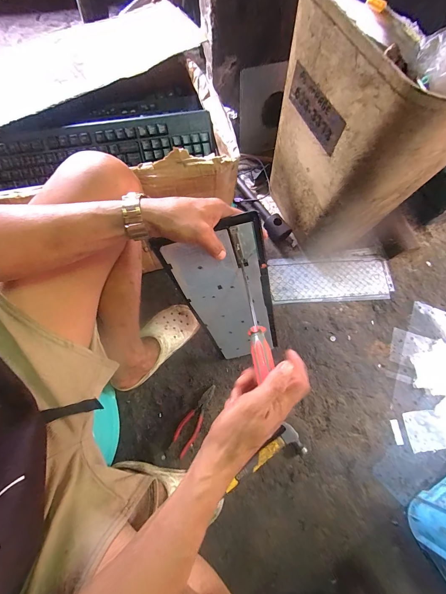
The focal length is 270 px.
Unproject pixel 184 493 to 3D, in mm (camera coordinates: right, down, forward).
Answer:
(-36, 181, 249)

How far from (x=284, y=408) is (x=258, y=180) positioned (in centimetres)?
76.6

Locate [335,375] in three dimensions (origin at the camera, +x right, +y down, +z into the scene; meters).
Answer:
(0.298, 0.208, 0.711)

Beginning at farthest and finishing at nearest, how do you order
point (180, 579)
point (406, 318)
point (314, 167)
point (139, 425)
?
point (406, 318), point (139, 425), point (314, 167), point (180, 579)

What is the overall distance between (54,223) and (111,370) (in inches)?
11.12

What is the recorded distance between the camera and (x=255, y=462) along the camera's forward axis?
0.602 m

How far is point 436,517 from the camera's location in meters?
0.538

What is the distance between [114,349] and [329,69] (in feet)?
2.066

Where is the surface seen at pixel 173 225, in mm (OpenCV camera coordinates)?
(-59, -85, 319)

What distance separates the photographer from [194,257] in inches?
15.28

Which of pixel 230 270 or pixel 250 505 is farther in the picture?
pixel 250 505

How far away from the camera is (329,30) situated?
0.402 meters

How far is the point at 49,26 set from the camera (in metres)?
1.154

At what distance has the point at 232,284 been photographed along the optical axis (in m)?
0.444

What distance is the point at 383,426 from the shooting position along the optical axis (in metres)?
0.669

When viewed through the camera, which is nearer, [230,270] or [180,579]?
[180,579]

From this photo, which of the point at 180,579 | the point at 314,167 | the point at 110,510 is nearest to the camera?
the point at 180,579

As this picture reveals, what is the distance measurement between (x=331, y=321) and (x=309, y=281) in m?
0.127

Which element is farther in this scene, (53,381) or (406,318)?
(406,318)

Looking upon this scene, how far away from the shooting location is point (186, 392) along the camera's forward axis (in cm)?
69.4

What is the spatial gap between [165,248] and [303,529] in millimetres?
670

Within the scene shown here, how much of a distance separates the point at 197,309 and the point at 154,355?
216mm

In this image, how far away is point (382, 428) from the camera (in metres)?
0.666
